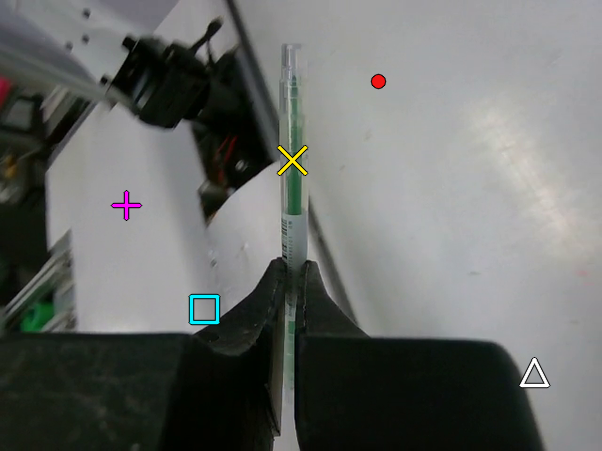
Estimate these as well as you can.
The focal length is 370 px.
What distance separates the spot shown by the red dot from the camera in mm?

Approx. 366mm.

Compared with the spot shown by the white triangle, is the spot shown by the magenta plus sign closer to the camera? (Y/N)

N.

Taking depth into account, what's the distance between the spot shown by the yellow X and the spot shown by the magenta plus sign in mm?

Approx. 569mm.

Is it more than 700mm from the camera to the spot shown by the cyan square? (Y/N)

N.

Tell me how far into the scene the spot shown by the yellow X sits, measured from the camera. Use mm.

Approx. 124mm.

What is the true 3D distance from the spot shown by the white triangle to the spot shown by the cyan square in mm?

Approx. 351mm.

